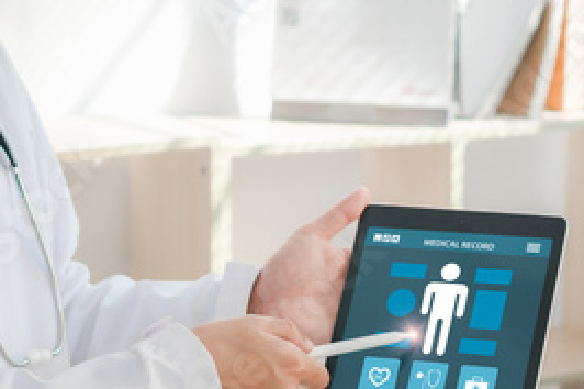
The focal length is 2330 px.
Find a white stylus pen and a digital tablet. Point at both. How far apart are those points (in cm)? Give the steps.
White stylus pen: pixel (361, 343), depth ≈ 179.9 cm
Digital tablet: pixel (446, 350), depth ≈ 181.0 cm
Gap across the image ≈ 6.7 cm
Depth gap = 181.0 - 179.9 = 1.1 cm
Distance = √(gap across the image² + depth gap²) = √(6.7² + 1.1²) = 6.8 cm
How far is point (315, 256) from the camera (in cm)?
194.7
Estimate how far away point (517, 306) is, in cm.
180.3
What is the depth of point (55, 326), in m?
2.067
